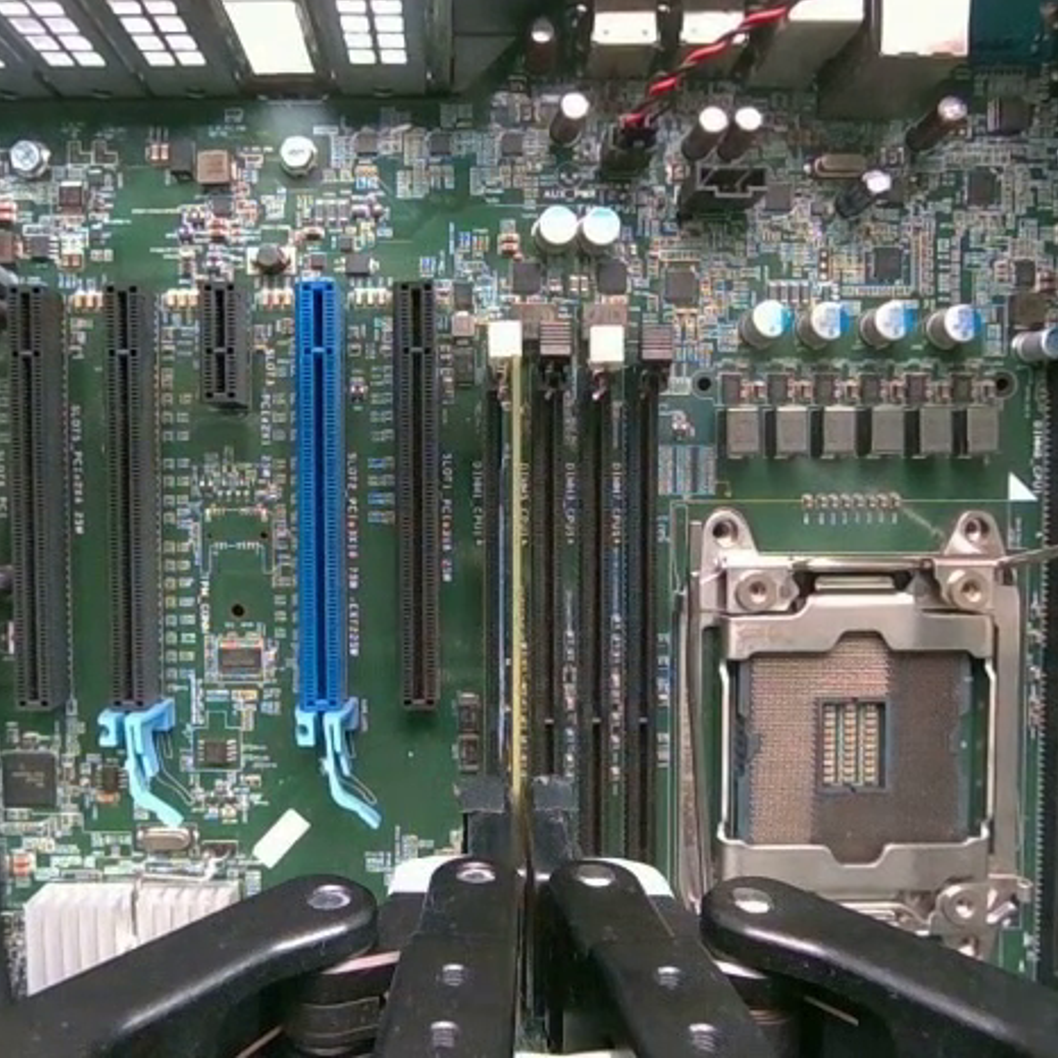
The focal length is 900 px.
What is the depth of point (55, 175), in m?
0.20
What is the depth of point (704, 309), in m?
0.20
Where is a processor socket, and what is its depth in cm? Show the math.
Position in the image: (854, 677)
Edges: (682, 728), (1021, 731)
Size in pixels = √((1021 - 682)² + (731 - 728)²) = 339 px
Real size ≈ 7.7 cm
Distance = focal length · real size / size in pixels = 900 · 7.7 / 339 = 20.4 cm
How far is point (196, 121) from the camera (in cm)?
19.7
